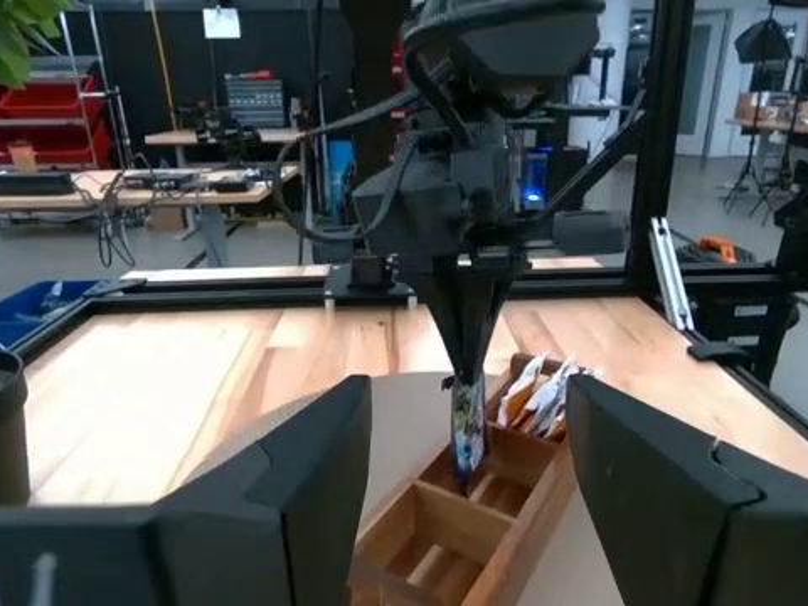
forward reach from the jaw tips to the dark tea sachet at pixel [465, 441] = 18 cm.
Wrist camera up/down from the gripper axis toward the dark tea sachet at pixel [465, 441] = Down.
